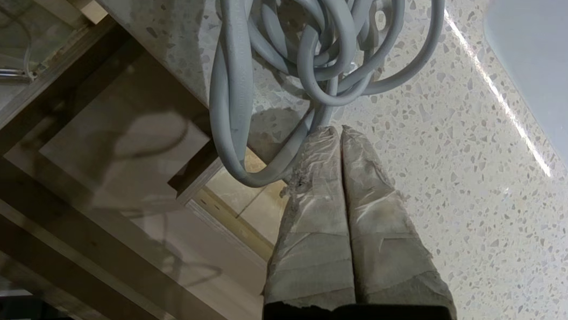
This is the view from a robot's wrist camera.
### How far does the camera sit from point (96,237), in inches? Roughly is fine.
26

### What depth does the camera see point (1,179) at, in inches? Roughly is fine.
23

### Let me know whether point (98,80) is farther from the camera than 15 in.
yes

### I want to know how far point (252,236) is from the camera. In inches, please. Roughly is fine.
31

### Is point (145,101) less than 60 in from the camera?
yes

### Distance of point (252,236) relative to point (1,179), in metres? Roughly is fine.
0.45

